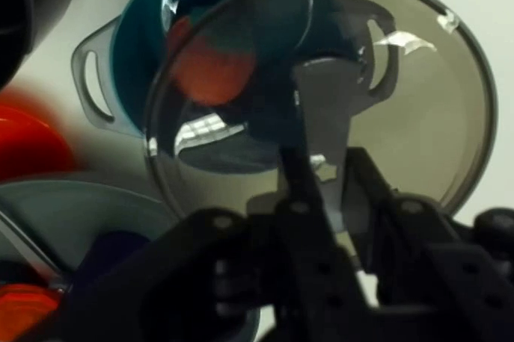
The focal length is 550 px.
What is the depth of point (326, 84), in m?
0.170
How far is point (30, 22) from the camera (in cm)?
23.4
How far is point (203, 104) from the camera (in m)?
0.178
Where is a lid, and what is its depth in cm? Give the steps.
Pixel: (331, 62)
Edges: (155, 82), (495, 115)
Apparent span = √((495 − 155)² + (115 − 82)²) = 342 px
Physical span ≈ 10.9 cm
Distance = focal length × physical span / apparent span = 550 × 10.9 / 342 = 17.5 cm
